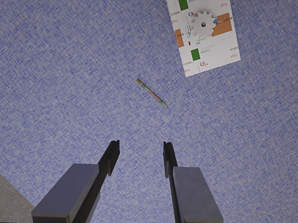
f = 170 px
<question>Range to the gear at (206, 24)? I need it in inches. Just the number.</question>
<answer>14.9</answer>
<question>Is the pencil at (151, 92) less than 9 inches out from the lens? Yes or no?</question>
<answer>No.</answer>
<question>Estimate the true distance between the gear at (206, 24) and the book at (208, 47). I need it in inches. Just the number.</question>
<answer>2.1</answer>
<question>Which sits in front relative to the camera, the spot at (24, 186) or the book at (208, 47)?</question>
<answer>book at (208, 47)</answer>
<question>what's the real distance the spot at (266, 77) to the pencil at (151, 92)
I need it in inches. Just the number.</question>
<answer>11.9</answer>
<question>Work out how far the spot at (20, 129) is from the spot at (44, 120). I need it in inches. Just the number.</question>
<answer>3.0</answer>
